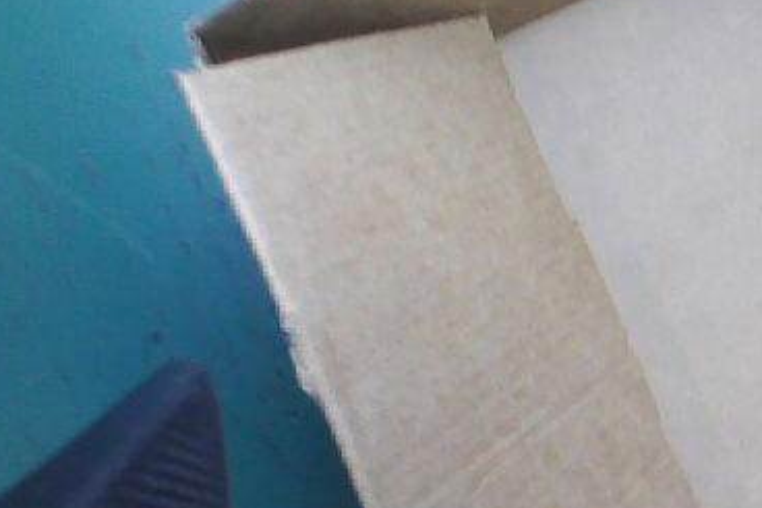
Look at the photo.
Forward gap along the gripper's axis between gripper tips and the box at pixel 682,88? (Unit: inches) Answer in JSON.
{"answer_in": 7.7}

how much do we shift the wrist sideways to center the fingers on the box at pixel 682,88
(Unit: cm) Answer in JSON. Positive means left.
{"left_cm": -5.7}

